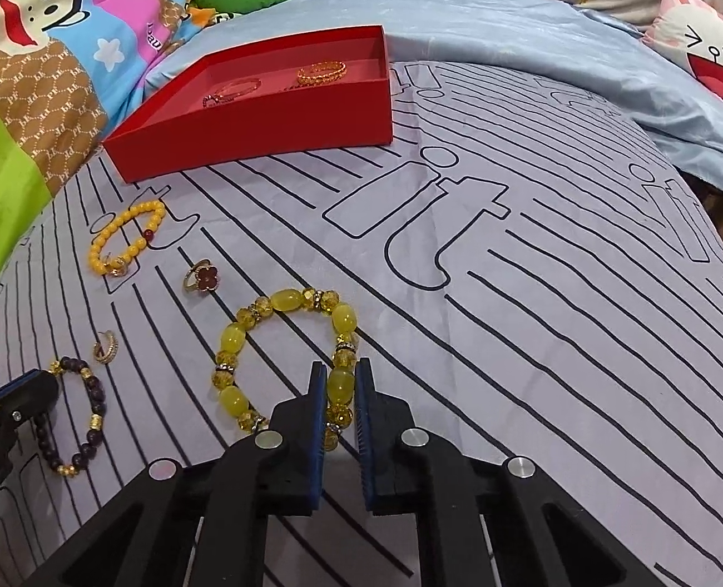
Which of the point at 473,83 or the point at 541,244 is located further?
the point at 473,83

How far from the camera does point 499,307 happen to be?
0.477ft

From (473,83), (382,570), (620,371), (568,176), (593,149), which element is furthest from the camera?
(473,83)

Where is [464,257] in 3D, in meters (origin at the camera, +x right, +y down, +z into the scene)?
(0.050, -0.017, 0.164)

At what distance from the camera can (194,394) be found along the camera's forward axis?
13.5cm

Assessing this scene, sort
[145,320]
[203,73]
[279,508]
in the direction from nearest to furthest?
1. [279,508]
2. [145,320]
3. [203,73]

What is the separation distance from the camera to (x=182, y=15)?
50.9 centimetres

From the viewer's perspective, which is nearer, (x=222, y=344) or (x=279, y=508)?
(x=279, y=508)

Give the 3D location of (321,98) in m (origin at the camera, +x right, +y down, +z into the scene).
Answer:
(-0.025, -0.127, 0.197)

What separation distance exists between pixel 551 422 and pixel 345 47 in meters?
0.439

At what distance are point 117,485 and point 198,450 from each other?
49 mm

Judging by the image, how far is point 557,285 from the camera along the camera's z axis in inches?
5.83

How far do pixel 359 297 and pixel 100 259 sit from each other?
189 mm

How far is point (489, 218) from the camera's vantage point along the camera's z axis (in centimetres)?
17.8

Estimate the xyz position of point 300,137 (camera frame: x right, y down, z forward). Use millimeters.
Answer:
(-42, -110, 223)

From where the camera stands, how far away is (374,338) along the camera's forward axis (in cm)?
14.4

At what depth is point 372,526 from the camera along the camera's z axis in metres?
0.100

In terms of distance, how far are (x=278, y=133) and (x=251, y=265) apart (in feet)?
0.356

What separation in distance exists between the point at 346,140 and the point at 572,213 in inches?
6.19

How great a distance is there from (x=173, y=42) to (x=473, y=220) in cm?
71.4

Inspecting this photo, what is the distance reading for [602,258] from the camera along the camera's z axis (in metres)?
0.154

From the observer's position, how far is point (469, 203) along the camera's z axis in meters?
0.186

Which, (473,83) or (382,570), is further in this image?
(473,83)
